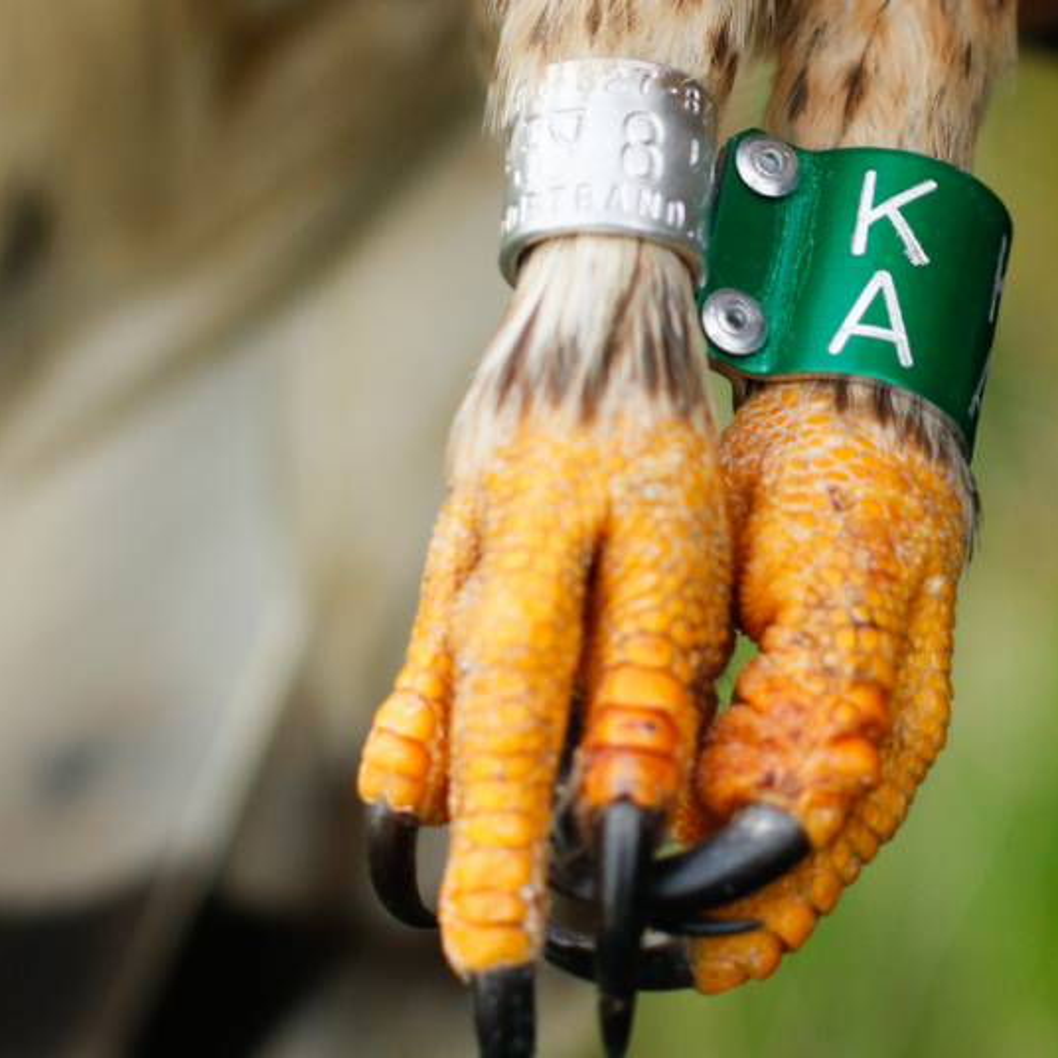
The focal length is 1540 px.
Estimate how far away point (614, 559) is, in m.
0.073
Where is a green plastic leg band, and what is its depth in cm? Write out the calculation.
Position in the image: (857, 271)
Edges: (711, 227), (995, 316)
Apparent size = sqrt((995 - 711)**2 + (316 - 227)**2) = 298 px
True size ~ 1.6 cm
Distance = focal length * true size / apparent size = 1540 * 1.6 / 298 = 8.3 cm
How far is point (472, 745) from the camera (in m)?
0.071
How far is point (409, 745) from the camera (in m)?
0.075
